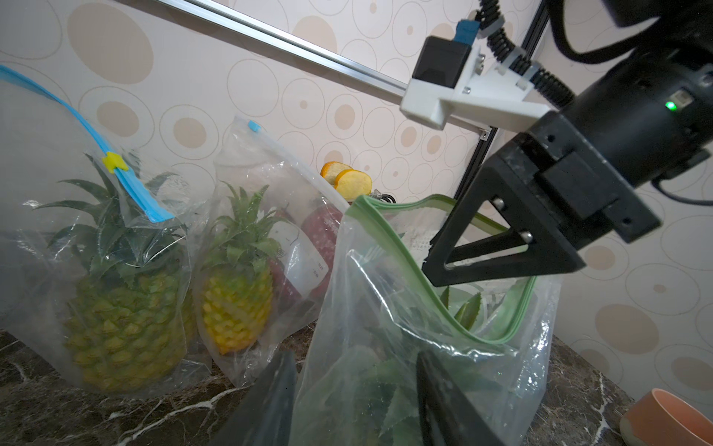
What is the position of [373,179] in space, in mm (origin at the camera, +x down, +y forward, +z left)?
(-127, 787, -64)

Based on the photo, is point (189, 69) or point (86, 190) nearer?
point (86, 190)

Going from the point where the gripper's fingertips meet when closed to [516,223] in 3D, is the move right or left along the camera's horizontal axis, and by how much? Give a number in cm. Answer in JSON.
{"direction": "right", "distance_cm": 8.6}

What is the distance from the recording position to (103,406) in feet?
0.895

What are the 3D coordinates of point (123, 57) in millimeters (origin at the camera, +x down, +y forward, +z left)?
(-267, 429, 397)

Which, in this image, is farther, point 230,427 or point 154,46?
point 154,46

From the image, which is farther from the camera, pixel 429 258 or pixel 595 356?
pixel 595 356

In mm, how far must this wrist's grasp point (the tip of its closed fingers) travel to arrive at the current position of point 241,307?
278

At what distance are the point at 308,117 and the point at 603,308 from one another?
86.3cm

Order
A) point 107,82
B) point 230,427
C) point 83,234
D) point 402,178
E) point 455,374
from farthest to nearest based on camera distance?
1. point 402,178
2. point 107,82
3. point 83,234
4. point 455,374
5. point 230,427

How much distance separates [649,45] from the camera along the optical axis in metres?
0.120

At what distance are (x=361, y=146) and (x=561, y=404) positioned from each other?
2.243 feet

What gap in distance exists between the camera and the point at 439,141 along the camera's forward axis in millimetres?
832

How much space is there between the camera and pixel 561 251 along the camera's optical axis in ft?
0.397

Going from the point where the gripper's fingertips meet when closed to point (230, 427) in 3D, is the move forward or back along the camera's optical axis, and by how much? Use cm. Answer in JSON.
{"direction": "back", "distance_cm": 3.4}

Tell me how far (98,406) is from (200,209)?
240mm

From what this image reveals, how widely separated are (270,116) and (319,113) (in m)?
0.119

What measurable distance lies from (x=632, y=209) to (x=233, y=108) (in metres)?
0.614

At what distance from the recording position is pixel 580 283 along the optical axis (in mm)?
666

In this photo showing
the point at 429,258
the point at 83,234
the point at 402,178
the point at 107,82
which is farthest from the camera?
the point at 402,178

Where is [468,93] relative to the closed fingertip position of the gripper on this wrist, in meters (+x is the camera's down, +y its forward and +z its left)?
(-0.122, 0.053, -0.068)

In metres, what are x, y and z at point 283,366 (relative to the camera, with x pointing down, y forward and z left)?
(0.045, 0.084, 0.023)

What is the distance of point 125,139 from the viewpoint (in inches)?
18.84

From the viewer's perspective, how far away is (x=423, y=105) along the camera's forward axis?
0.160m

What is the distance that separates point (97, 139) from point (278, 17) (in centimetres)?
45.4

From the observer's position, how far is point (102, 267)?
0.678ft

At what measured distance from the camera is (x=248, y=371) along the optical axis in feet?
1.159
